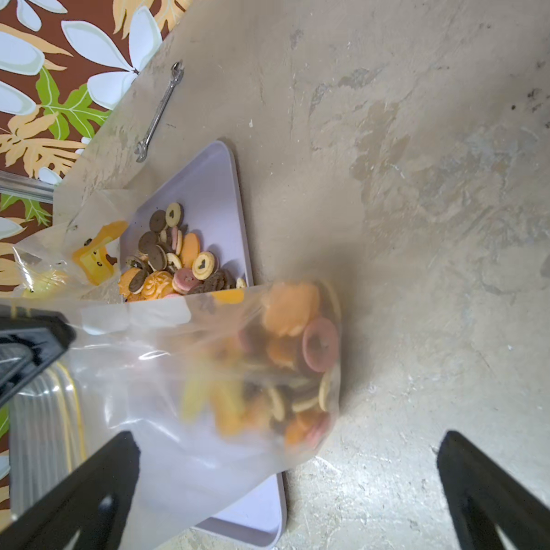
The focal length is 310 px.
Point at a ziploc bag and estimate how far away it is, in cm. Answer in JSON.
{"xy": [66, 258], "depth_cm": 36.5}
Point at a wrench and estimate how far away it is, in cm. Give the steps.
Location: (176, 67)
Edge pixels: (137, 161), (181, 63)
Size in pixels = √((181 − 137)² + (161 − 63)²) = 107 px
Real size ≈ 15.1 cm
Distance from the camera = focal length × real size ÷ size in pixels = 310 × 15.1 ÷ 107 = 43.7 cm
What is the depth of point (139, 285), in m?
0.390
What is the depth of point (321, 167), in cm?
27.2
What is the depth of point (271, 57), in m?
0.321
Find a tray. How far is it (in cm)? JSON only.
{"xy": [204, 186], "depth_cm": 37.3}
